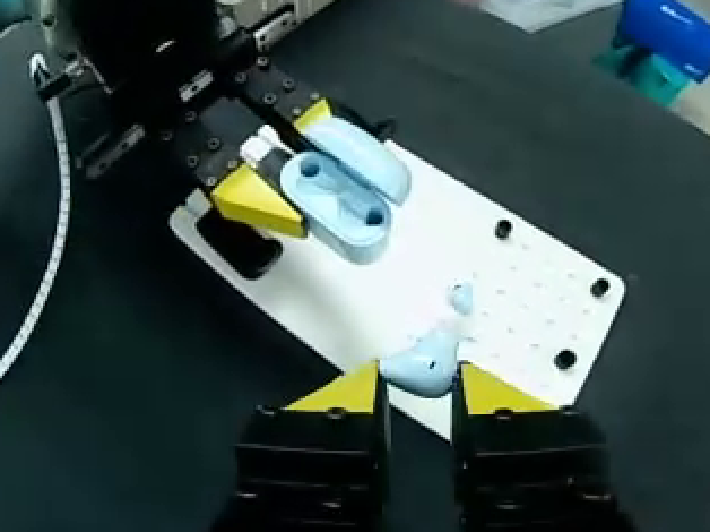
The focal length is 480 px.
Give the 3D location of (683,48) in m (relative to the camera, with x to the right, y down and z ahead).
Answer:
(0.882, -0.563, 0.961)

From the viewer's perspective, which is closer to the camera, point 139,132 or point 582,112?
point 139,132

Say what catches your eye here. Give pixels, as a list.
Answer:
- blue earbud (419, 358)

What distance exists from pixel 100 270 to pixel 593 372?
0.359 metres

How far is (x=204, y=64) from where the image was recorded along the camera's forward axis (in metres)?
0.210

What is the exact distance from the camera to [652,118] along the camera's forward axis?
1.253ft

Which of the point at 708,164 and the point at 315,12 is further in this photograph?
the point at 315,12

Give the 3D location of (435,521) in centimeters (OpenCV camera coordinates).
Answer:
(4.2, 15.7, 25.7)

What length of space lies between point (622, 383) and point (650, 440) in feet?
0.154

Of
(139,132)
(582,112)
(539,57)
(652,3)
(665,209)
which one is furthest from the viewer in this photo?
(652,3)

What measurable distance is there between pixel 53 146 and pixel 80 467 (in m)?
0.282

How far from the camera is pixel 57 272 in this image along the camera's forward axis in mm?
326

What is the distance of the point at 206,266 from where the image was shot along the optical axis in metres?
0.328

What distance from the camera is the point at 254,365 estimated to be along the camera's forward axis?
11.81 inches

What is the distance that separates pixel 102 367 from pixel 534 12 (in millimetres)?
664

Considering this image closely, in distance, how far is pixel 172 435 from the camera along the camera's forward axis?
11.07 inches

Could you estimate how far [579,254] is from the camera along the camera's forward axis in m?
0.315

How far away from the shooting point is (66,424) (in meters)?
0.280
